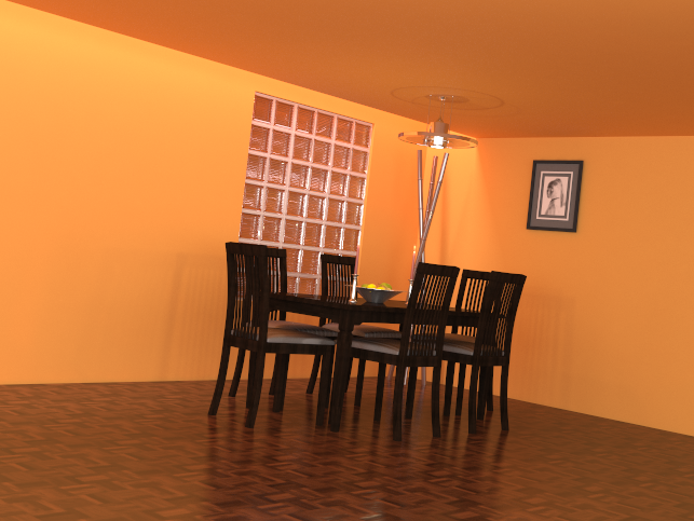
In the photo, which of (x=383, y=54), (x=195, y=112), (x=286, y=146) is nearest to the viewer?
(x=383, y=54)

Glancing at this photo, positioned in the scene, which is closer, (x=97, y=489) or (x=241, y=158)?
(x=97, y=489)

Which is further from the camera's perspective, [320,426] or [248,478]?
[320,426]

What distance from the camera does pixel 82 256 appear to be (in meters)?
4.89

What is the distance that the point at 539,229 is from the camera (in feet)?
20.2

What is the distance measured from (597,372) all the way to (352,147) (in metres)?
2.12

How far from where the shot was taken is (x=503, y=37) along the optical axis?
3.75m

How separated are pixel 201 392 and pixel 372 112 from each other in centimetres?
236

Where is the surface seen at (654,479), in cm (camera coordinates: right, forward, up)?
(129, 403, -92)

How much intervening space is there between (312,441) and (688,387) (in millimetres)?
2529

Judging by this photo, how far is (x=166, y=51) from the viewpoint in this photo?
5.16m

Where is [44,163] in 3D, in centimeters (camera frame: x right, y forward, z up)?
(-148, 469, 48)

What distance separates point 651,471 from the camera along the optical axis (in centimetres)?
419

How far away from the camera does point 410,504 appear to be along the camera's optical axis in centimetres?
315

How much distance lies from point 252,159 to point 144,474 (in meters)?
2.84

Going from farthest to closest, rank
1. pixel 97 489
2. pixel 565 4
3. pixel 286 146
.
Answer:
pixel 286 146 > pixel 565 4 > pixel 97 489

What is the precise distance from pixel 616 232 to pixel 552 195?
0.51m

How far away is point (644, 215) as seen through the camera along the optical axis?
5714mm

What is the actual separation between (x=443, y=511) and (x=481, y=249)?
11.7 ft

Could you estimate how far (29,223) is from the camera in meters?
4.66

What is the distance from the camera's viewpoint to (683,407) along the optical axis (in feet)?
18.0

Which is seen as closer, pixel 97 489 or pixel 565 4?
pixel 97 489

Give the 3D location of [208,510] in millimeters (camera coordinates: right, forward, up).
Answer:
(-403, 2811, -729)
